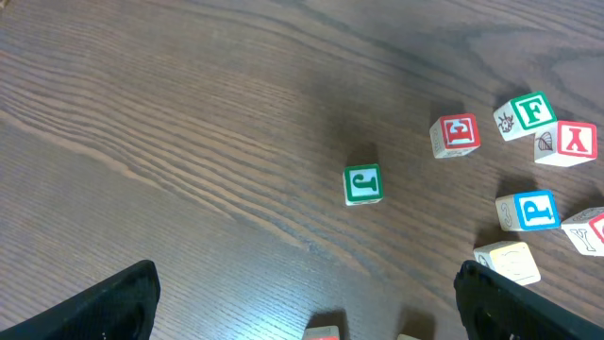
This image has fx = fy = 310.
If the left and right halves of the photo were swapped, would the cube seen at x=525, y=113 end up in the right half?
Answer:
no
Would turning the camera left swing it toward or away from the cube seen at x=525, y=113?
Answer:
away from
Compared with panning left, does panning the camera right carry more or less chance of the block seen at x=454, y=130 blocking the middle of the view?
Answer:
more
